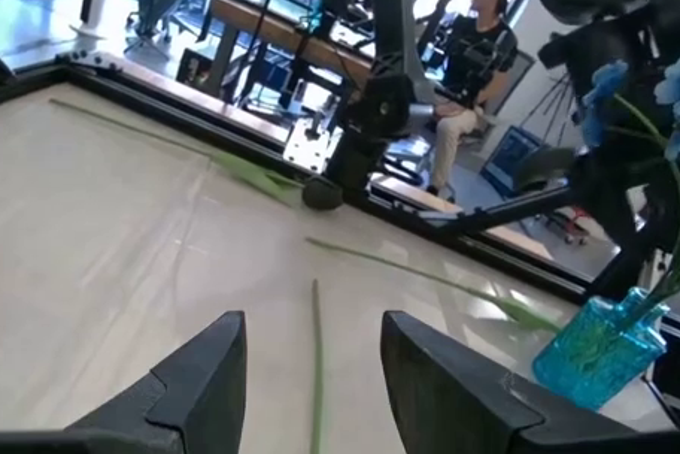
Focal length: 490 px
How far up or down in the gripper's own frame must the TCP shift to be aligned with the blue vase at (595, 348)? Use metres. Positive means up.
-0.150
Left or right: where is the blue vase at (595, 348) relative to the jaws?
right
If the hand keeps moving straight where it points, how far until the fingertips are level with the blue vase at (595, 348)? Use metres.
0.241
